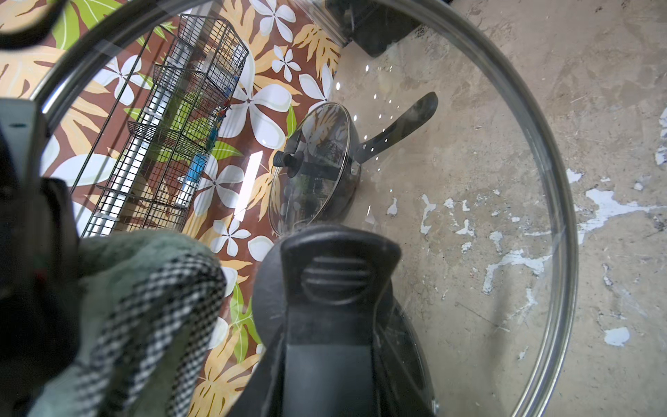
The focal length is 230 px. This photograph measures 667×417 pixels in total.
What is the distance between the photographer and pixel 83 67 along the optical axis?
3.57 inches

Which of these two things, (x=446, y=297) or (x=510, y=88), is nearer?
(x=510, y=88)

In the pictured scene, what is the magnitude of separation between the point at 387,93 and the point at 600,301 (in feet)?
1.533

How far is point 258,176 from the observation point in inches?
25.62

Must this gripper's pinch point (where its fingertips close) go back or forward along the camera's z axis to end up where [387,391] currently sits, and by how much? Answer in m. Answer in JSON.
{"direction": "back", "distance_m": 0.028}

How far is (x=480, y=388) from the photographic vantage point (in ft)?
0.818

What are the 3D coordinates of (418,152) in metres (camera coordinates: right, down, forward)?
(0.154, -0.087, 0.411)

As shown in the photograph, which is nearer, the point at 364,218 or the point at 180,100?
the point at 364,218

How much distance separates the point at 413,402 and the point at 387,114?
51.5 cm

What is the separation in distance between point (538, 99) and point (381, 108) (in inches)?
11.37

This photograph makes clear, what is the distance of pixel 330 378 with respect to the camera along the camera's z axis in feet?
0.233

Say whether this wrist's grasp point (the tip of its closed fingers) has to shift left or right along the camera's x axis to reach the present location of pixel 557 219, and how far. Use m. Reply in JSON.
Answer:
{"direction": "right", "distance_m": 0.135}

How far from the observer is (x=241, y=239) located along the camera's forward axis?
61.9 centimetres

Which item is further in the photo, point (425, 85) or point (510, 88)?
point (425, 85)

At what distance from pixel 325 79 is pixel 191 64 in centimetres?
41.3

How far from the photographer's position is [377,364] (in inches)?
2.92

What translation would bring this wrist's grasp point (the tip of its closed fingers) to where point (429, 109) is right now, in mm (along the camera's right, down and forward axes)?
(110, -151, 167)

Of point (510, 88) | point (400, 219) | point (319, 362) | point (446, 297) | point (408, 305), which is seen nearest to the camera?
point (319, 362)

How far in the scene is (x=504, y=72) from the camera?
125mm

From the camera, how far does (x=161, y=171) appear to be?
0.512 metres

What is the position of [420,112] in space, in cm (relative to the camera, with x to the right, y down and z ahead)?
(10.3, -10.0, 27.1)

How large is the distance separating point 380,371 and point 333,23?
37.32 inches

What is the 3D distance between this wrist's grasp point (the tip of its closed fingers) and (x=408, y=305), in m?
0.282

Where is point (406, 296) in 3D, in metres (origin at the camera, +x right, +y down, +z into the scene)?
(0.112, 0.126, 0.345)

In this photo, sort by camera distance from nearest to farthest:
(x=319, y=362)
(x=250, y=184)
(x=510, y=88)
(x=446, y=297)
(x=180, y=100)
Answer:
(x=319, y=362) → (x=510, y=88) → (x=446, y=297) → (x=180, y=100) → (x=250, y=184)

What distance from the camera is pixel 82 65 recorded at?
0.296ft

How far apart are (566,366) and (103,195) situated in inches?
27.21
